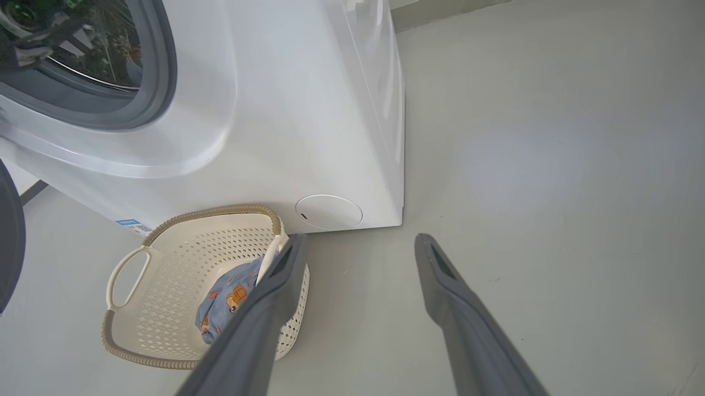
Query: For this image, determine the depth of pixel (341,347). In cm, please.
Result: 36.6 centimeters
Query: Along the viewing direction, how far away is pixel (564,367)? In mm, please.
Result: 280 millimeters
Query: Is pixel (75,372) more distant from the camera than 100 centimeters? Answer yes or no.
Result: no
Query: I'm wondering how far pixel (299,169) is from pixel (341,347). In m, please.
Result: 0.243 meters
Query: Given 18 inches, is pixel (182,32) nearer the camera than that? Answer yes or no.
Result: yes
